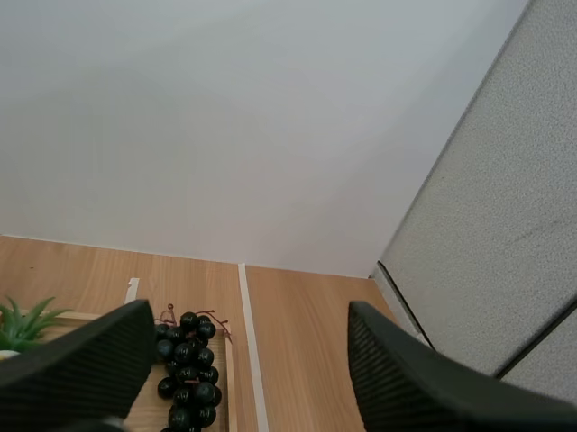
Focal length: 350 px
deeper of the point at (x=127, y=323) and the point at (x=234, y=121): The point at (x=234, y=121).
deeper of the point at (x=300, y=185) and the point at (x=297, y=18): The point at (x=300, y=185).
depth of the point at (x=493, y=174): 47.2 cm.
the point at (x=279, y=93) to the point at (x=234, y=121) straight line: 7.0 cm.
the point at (x=413, y=94) depth from viewpoint: 49.6 cm.
the point at (x=279, y=93) distance to camera: 45.5 cm.
